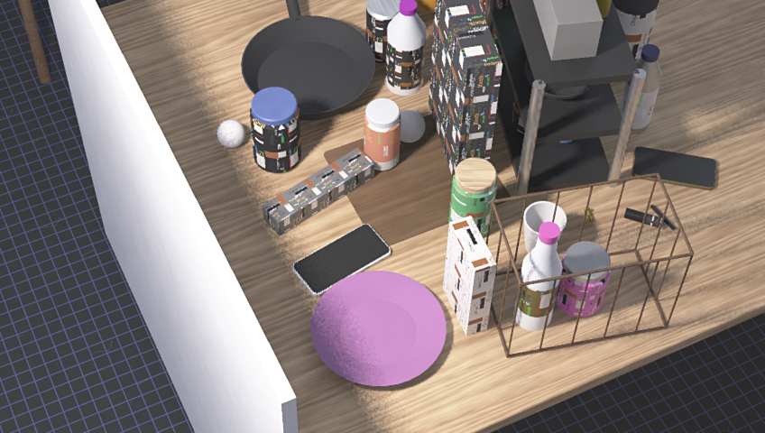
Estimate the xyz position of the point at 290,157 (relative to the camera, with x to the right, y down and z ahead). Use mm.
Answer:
(-155, -100, 2283)

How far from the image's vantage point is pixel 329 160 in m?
2.330

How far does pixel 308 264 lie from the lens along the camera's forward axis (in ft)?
7.178

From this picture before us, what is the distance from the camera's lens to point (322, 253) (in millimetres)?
2201

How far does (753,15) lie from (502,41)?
56.8 cm

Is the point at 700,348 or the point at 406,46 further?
the point at 700,348

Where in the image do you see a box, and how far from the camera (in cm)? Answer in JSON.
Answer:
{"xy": [317, 191], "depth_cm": 223.8}

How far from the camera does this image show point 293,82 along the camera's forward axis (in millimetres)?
2431

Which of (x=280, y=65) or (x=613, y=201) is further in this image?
(x=280, y=65)

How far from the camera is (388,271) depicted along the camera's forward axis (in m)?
2.168

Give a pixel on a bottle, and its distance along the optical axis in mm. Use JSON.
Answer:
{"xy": [405, 50], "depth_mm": 2331}

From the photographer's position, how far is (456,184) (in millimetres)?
2149

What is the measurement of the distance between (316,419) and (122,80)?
581mm

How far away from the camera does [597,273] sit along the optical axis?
6.772ft

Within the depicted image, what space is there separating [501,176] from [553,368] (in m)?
0.385

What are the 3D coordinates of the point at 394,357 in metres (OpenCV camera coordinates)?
(0.019, 0.220, 2.092)

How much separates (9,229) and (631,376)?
1432 millimetres

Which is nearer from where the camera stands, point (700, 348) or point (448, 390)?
point (448, 390)

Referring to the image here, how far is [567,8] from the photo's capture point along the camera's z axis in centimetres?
205.9
